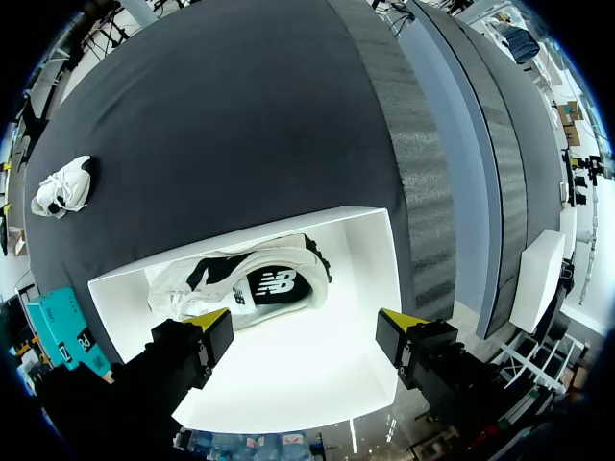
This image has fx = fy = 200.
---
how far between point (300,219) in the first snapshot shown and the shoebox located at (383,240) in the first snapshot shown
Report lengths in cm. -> About 10.5 centimetres
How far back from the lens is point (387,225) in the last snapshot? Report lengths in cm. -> About 16.8 centimetres
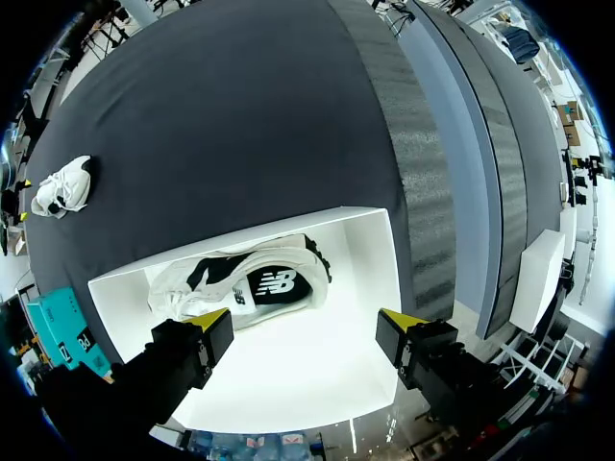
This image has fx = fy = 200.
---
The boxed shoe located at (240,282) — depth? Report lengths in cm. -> About 22.8 centimetres
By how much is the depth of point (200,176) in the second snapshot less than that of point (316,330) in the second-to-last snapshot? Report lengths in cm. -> 5.0 centimetres
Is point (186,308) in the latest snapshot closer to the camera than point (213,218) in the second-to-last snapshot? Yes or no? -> Yes
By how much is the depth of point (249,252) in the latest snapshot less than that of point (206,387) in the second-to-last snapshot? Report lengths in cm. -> 7.0 centimetres
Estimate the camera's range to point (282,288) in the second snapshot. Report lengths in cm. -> About 26.2 centimetres
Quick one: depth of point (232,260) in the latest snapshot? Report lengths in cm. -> About 23.6 centimetres
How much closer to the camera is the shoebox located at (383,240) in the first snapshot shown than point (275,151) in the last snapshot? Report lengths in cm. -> 10.1 centimetres
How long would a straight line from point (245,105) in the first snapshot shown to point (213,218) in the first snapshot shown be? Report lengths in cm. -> About 18.9 centimetres
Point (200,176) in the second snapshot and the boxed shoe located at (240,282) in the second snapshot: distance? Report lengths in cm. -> About 17.8 centimetres
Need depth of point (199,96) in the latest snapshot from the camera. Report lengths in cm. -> About 25.3 centimetres
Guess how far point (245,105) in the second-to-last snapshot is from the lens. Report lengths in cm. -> About 26.6 centimetres
